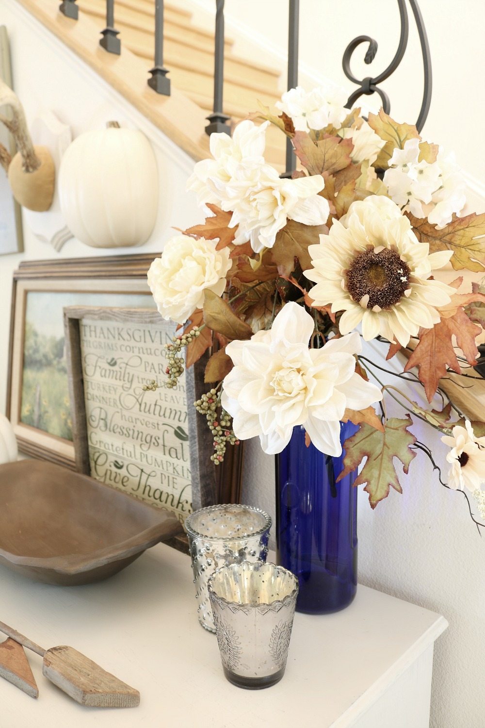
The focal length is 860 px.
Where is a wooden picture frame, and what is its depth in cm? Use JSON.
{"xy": [81, 292], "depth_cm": 129.2}
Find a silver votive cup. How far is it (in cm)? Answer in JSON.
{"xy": [223, 545], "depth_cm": 86.0}
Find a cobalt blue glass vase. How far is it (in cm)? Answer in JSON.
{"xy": [317, 524], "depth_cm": 88.2}
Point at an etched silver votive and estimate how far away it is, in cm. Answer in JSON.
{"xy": [253, 621], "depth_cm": 76.5}
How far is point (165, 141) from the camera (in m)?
1.135
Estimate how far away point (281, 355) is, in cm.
67.9
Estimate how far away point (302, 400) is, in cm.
66.5
